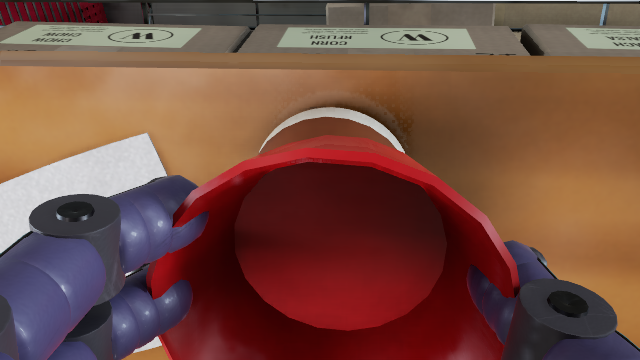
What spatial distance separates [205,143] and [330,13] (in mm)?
493

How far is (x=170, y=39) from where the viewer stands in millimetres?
495

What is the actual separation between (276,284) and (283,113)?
136 mm

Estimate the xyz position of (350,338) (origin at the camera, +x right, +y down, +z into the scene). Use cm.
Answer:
(0.6, 2.9, 11.1)

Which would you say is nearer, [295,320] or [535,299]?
[535,299]

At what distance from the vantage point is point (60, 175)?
259 millimetres

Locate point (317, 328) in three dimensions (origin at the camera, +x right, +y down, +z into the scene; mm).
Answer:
(0, 27, 113)

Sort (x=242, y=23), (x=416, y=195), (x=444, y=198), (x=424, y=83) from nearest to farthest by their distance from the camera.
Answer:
1. (x=444, y=198)
2. (x=416, y=195)
3. (x=424, y=83)
4. (x=242, y=23)

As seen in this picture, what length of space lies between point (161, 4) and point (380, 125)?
1.141m

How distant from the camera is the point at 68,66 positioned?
237 mm

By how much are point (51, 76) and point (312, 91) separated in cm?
10.2

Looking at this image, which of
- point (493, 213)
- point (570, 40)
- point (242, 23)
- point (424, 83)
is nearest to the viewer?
point (424, 83)

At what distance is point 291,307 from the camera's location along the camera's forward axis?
0.111 meters

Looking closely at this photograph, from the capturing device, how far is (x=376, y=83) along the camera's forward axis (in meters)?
0.229

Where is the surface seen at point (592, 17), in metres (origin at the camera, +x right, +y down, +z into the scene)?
(0.360, -0.215, 0.812)

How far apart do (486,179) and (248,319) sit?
0.518ft

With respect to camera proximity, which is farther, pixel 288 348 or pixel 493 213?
pixel 493 213

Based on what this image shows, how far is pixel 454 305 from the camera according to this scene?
100 millimetres

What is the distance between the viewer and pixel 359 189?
0.323 feet

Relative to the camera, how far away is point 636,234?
247 millimetres

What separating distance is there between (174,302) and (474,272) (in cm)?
4.5

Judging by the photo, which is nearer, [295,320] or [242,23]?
[295,320]

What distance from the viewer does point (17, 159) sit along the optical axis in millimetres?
258
